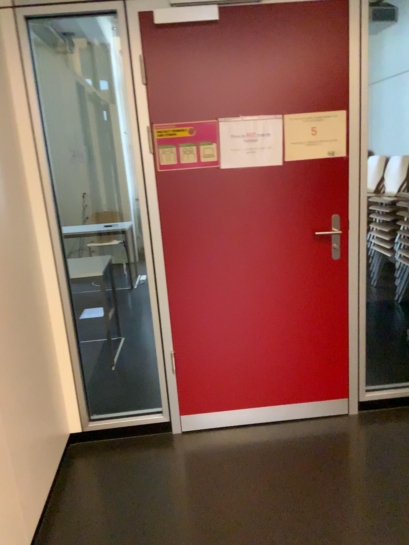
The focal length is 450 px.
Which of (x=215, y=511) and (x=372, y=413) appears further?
(x=372, y=413)

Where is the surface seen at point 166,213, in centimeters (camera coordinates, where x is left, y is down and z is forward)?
(18, -26, 220)

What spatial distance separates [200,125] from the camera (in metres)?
2.11

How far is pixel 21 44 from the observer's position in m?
1.98

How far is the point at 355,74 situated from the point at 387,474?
6.02 feet

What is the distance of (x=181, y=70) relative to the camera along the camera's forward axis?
6.71 ft

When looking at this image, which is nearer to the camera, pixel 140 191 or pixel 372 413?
pixel 140 191

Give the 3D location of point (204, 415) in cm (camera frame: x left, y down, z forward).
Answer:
(-1, 81, 246)

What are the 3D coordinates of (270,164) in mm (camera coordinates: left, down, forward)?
(-322, -494, 2176)

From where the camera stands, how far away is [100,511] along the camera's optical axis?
6.38 ft

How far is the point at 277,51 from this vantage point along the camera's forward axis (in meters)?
2.06

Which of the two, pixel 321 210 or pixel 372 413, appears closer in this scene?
pixel 321 210

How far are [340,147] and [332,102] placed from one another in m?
0.21

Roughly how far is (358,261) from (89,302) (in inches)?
80.6

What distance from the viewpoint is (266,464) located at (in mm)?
2150

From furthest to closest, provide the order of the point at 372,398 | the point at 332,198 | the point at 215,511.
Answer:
the point at 372,398 → the point at 332,198 → the point at 215,511

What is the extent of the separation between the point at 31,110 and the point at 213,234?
39.2 inches

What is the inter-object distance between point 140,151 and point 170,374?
1149 mm

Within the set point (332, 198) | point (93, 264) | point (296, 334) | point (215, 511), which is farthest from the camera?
point (93, 264)

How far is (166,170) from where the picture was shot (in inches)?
84.6

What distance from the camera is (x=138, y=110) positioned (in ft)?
6.78

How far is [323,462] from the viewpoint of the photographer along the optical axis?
2139 mm

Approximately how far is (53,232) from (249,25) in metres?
1.32
